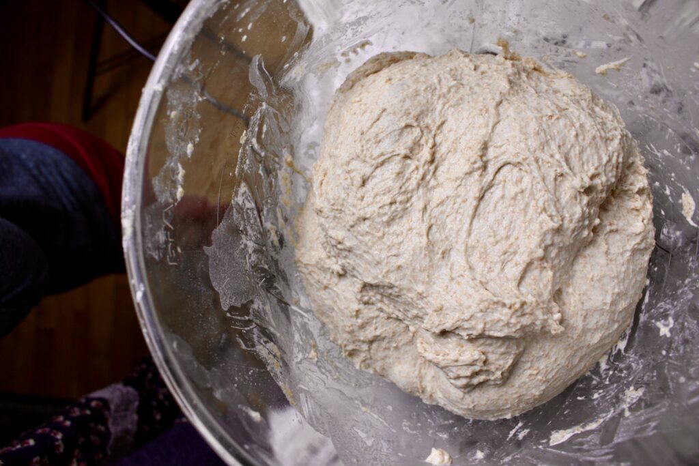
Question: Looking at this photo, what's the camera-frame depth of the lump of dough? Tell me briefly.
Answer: It's about 374 mm away.

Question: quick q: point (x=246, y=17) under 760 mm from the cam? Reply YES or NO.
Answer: YES

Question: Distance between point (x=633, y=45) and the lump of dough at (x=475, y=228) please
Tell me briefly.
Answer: I get 144 mm.

